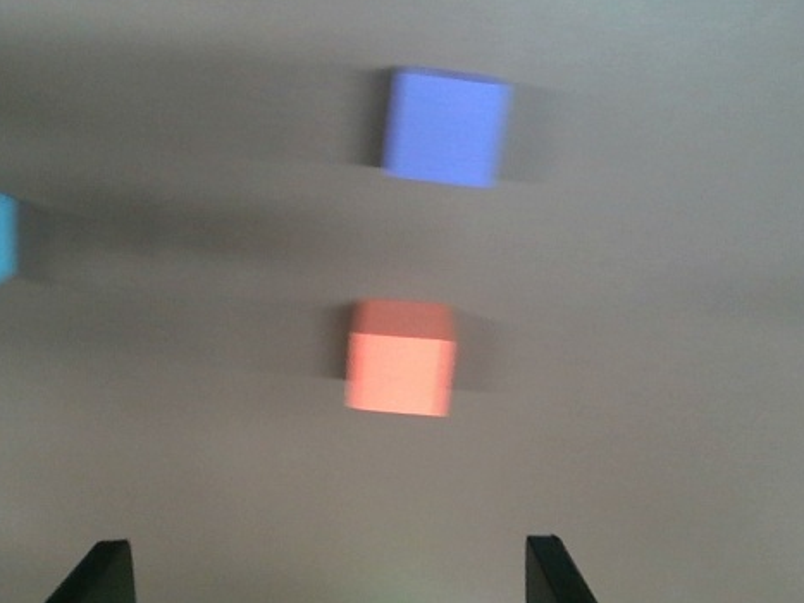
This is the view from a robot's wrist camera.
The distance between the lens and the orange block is 44.1 cm.
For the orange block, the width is 7.0 cm.
